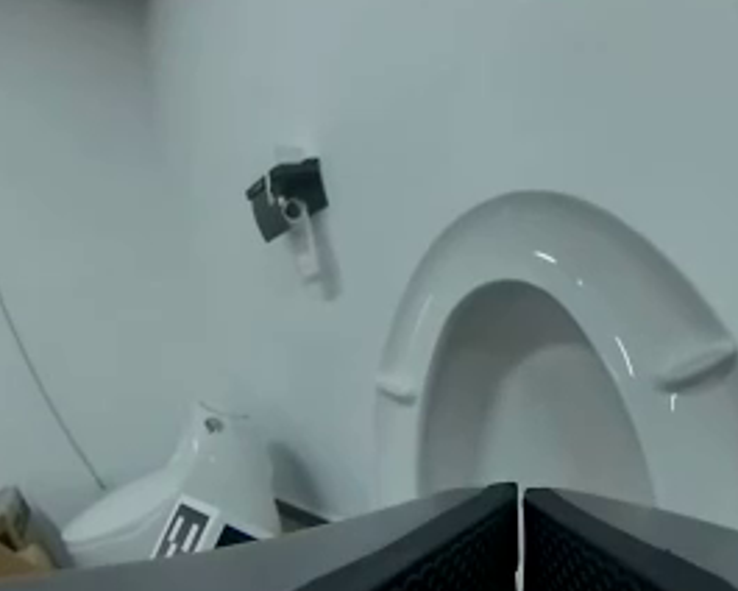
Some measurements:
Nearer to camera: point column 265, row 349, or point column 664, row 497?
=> point column 664, row 497
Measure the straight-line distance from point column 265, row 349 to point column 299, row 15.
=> 37.1 inches
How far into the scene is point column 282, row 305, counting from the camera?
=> 48.1 inches
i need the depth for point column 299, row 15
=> 35.9 inches
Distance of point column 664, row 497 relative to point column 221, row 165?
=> 55.7 inches
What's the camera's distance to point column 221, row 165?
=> 52.9 inches
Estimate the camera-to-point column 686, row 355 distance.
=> 7.8 inches
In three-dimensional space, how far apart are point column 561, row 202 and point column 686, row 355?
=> 5.3 inches
